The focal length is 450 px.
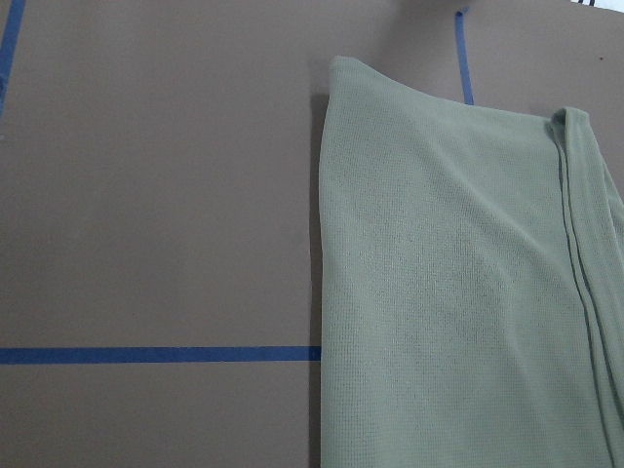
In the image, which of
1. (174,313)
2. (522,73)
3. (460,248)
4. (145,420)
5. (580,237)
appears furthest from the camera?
(522,73)

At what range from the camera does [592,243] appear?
16.62 inches

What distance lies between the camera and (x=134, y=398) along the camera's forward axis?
0.952 feet

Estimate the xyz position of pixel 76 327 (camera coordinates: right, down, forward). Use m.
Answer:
(-0.153, 0.059, 0.294)

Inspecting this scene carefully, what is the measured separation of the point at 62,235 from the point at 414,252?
262 mm

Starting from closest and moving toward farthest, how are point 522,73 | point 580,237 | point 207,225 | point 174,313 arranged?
point 174,313 < point 207,225 < point 580,237 < point 522,73

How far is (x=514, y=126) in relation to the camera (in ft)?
1.453

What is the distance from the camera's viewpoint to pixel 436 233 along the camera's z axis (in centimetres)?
38.3

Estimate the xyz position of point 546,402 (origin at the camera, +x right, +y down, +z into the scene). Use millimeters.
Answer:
(187, 132, 361)

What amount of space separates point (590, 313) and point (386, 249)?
0.196 m

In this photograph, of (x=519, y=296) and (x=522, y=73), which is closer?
(x=519, y=296)

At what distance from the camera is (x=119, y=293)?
306 mm

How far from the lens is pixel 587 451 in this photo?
358mm

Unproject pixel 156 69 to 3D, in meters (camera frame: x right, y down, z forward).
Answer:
(-0.125, -0.134, 0.364)

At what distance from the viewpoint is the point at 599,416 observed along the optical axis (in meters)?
0.369

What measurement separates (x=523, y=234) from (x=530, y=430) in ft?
0.536

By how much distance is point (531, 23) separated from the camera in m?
0.502

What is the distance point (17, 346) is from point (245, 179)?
0.188 metres

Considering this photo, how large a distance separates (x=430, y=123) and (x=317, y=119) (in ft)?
0.354

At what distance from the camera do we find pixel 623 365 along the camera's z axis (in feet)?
1.267

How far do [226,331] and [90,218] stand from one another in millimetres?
123

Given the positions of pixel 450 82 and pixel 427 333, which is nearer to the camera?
pixel 427 333

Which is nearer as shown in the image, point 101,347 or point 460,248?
point 101,347
